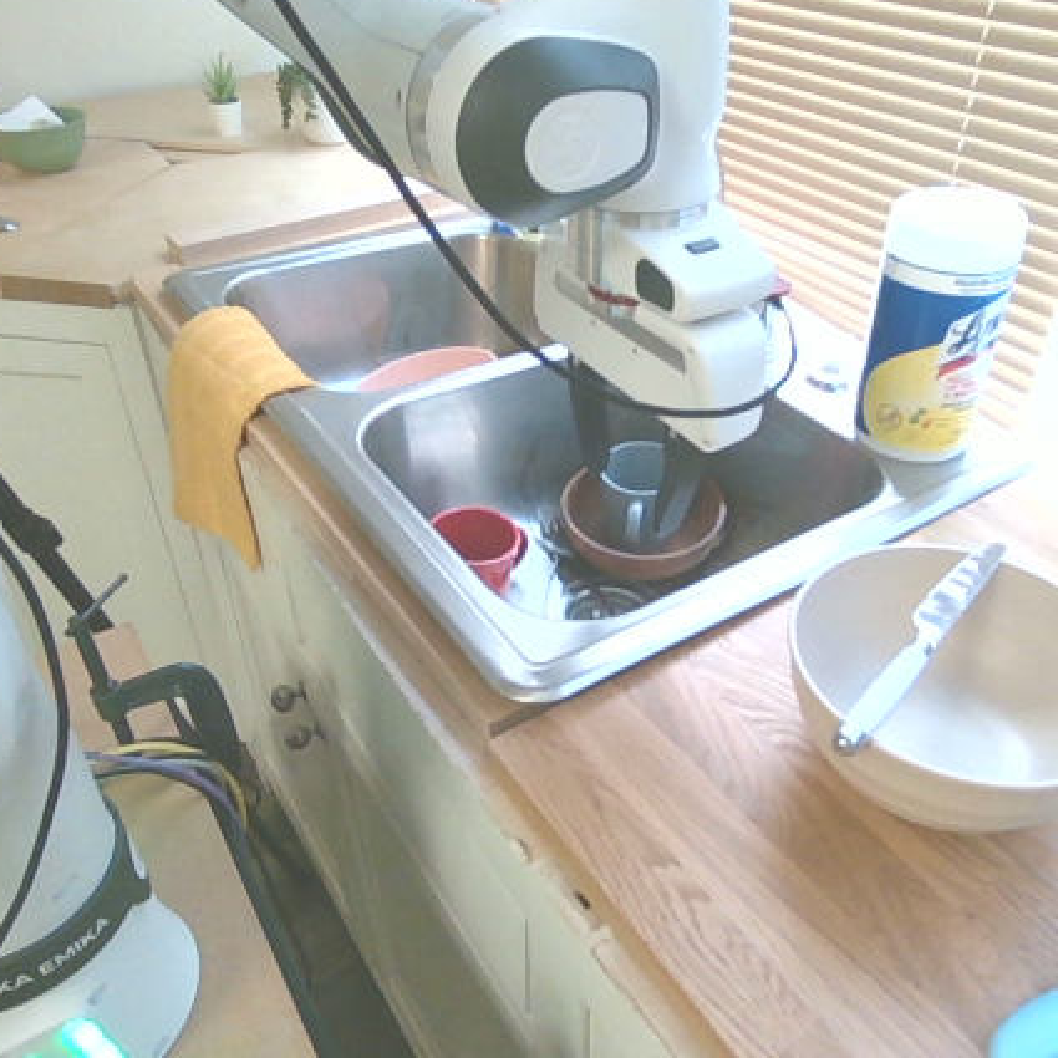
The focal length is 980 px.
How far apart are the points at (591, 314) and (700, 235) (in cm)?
10.7
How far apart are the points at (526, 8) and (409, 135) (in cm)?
8.1
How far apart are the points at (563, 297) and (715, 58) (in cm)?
19.1
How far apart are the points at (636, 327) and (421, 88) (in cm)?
19.0
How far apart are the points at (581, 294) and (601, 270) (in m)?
0.079
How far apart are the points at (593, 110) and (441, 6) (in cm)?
10.4
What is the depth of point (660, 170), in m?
0.511
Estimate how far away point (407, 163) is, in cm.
50.1
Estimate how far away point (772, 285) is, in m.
0.532
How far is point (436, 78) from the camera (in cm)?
45.1
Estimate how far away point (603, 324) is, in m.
0.613
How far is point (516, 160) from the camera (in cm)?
44.3
